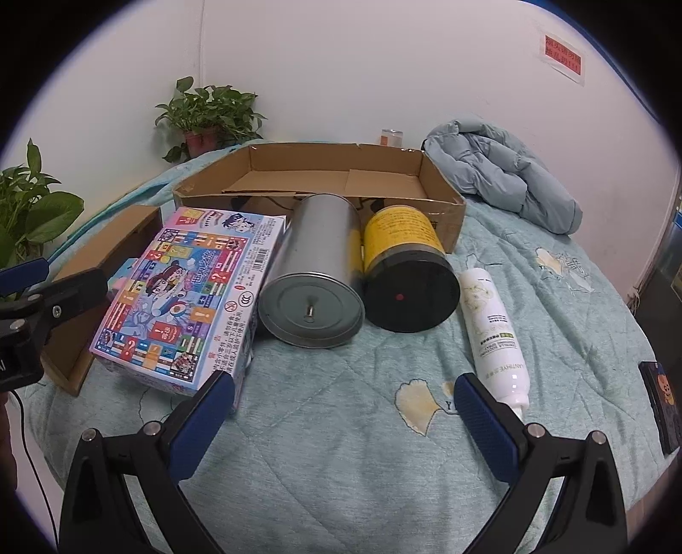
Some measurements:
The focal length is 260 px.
Q: Estimate depth: the spot at pixel <271, 497>.
A: The depth is 5.0 inches.
Q: Need depth of the spot at pixel <519, 362> from the camera.
A: Roughly 6.7 inches.
Q: depth of the spot at pixel <429, 145>
A: Looks like 22.7 inches.
Q: What is the distance between the camera and the spot at pixel <206, 207>?
A: It's 12.0 inches away.
Q: What's the camera depth reading for the spot at pixel <460, 391>?
A: Somewhere near 3.8 inches.
Q: How far do you reckon the spot at pixel <307, 213> is from the spot at pixel <519, 362>?
A: It comes to 9.2 inches.
